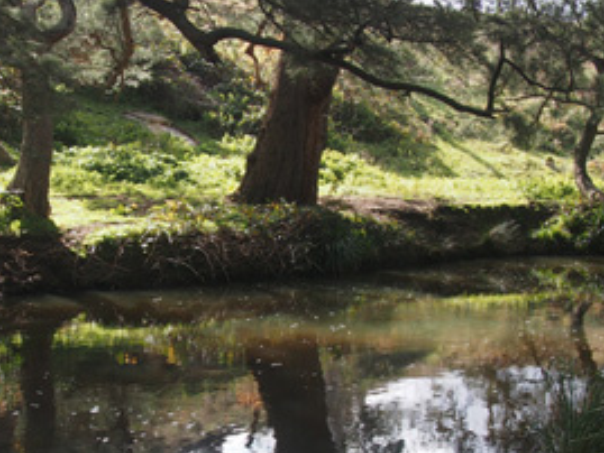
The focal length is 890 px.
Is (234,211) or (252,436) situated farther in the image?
(234,211)

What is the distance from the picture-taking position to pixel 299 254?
11.8 metres

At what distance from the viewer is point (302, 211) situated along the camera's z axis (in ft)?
40.5

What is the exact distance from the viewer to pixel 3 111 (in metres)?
15.4

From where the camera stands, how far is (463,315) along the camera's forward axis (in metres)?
9.30

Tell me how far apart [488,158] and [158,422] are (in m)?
17.0

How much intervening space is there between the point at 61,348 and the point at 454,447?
4060 millimetres

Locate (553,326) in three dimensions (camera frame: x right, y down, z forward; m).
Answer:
(2.52, 1.00, 8.59)

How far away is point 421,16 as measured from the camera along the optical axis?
8011 millimetres

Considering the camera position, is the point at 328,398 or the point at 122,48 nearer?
the point at 328,398

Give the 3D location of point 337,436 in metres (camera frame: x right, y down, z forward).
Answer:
(0.23, 1.29, 5.45)

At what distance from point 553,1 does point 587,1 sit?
28.2 inches

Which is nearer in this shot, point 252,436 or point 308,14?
point 252,436

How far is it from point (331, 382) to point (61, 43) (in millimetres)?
7919

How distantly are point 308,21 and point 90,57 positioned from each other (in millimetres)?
5113

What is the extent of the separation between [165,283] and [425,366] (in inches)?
186

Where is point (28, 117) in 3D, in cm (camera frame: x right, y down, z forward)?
(-315, -127, 1106)

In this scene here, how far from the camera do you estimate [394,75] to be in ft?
28.2

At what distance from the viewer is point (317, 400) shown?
246 inches

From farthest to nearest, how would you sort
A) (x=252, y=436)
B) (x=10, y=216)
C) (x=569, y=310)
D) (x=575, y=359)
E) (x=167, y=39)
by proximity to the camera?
(x=167, y=39) → (x=10, y=216) → (x=569, y=310) → (x=575, y=359) → (x=252, y=436)

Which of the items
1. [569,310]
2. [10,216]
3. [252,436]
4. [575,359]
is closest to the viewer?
[252,436]

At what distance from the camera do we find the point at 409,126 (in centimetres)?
2077

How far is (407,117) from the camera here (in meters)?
17.6
